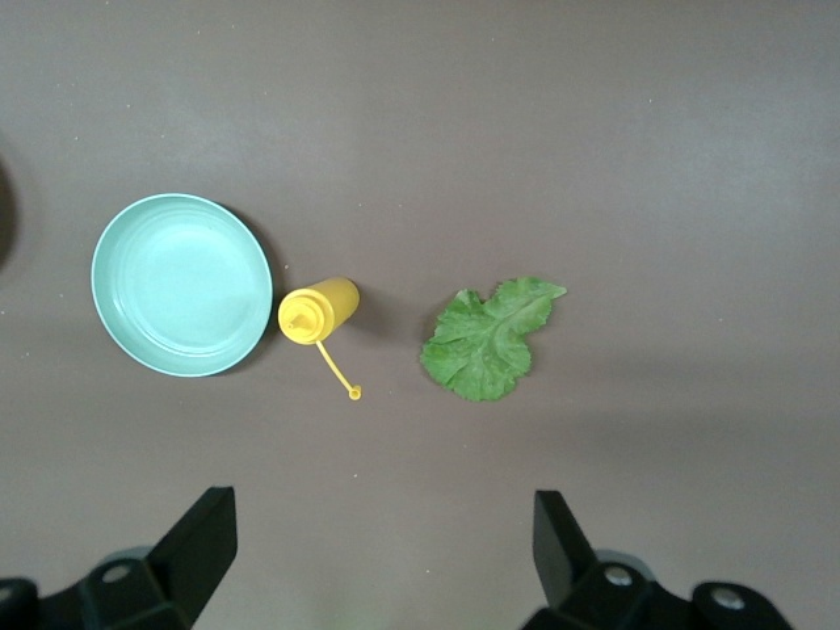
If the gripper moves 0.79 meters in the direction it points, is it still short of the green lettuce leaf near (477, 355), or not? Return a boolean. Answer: False
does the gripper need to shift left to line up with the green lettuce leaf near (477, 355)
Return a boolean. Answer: False
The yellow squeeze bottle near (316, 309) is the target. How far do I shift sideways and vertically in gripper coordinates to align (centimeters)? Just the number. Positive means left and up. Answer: 7, 4
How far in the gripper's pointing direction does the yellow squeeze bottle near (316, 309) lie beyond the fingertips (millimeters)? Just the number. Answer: 256
